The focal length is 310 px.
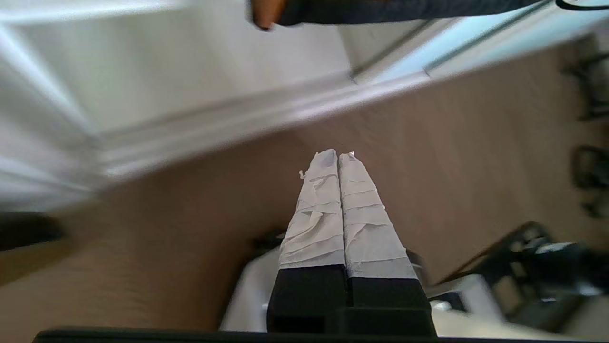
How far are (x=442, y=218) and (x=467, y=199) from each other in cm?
16.5

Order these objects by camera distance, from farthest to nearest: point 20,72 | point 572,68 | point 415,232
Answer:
1. point 572,68
2. point 415,232
3. point 20,72

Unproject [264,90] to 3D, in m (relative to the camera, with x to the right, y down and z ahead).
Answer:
(-0.120, -0.249, 0.906)

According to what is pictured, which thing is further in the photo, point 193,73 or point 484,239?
point 484,239

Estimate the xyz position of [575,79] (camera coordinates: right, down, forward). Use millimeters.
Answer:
(1428, -506, 1623)

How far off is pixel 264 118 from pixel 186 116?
213 millimetres

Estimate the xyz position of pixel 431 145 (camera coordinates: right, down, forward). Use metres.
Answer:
(0.508, -0.121, 1.243)

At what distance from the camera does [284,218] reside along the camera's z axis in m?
0.93

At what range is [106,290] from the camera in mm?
719

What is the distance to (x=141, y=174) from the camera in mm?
765

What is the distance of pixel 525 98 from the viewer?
1531mm

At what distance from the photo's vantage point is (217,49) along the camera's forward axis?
86.1 centimetres

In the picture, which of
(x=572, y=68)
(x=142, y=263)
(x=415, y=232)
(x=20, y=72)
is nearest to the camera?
(x=20, y=72)

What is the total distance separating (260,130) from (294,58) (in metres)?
0.26

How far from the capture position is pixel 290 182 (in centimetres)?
97.1

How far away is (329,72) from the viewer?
1012mm

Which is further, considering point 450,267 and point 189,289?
point 450,267

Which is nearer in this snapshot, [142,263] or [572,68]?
[142,263]

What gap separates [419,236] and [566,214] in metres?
0.92

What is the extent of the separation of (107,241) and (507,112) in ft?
5.49

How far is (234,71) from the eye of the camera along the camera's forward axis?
87.4 cm

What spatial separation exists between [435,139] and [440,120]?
0.301 feet

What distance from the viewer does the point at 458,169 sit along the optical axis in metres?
1.28
